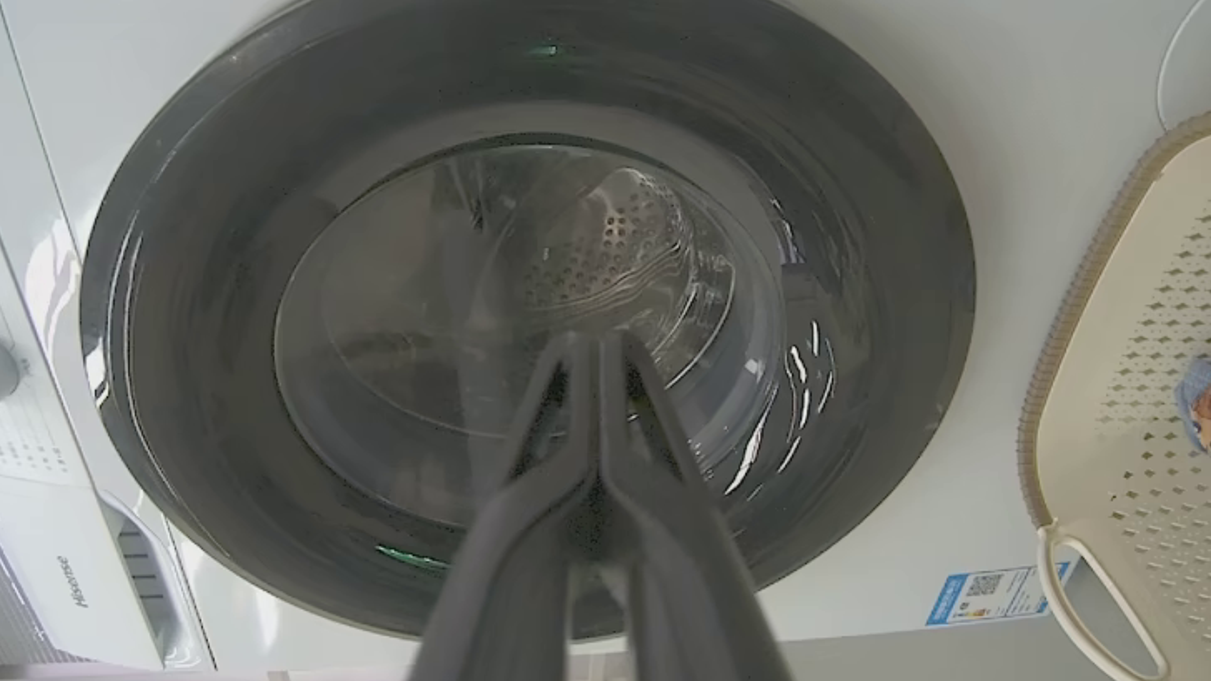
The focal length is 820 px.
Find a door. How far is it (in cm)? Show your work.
Position in the image: (212, 257)
Endpoints: (88, 341), (966, 215)
Size in the image = √((966 − 88)² + (341 − 215)²) = 887 px
True size ≈ 43.5 cm
Depth = focal length × true size ÷ size in the image = 820 × 43.5 ÷ 887 = 40.2 cm
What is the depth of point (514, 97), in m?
0.36
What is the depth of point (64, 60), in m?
0.36
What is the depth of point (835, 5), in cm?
37.9
